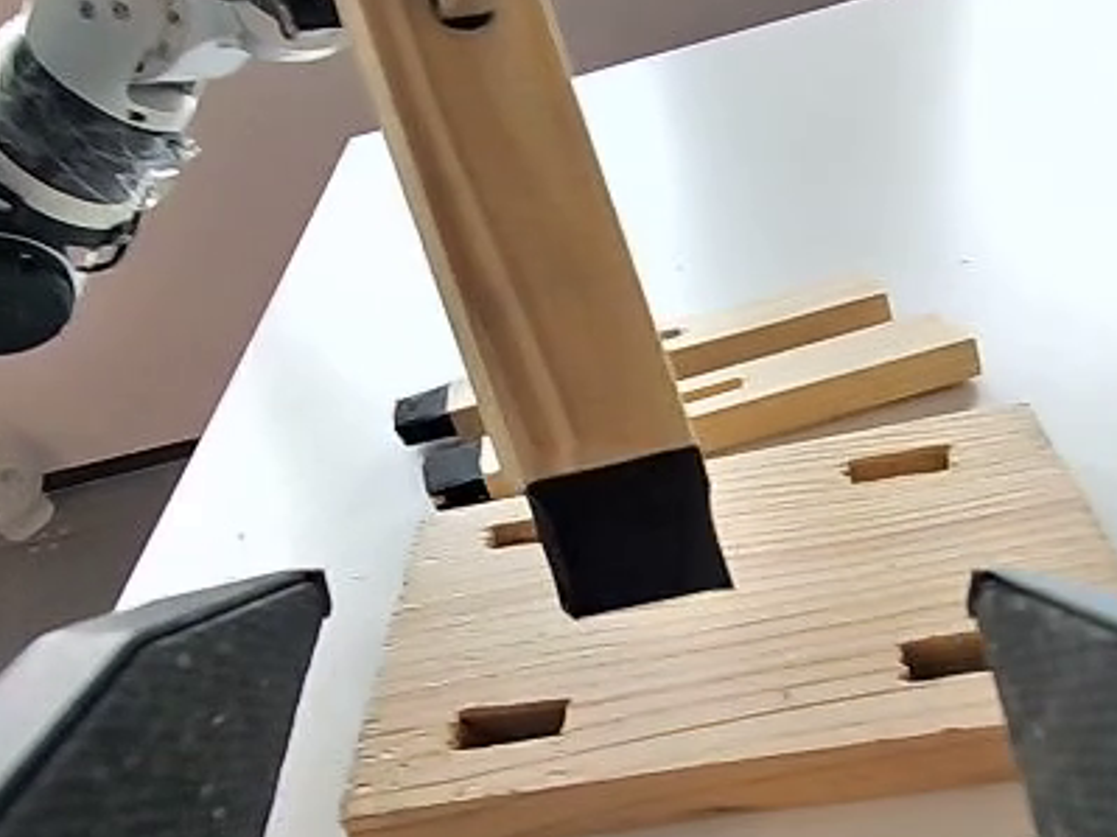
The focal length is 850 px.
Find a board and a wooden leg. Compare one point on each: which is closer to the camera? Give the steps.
Board: at (816, 681), depth ≈ 24.2 cm
Wooden leg: at (485, 132), depth ≈ 15.1 cm
Compare the depths: 15.1 < 24.2
Closer: wooden leg
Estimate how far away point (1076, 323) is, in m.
0.38
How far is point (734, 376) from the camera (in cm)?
36.5
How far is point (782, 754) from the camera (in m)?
0.23
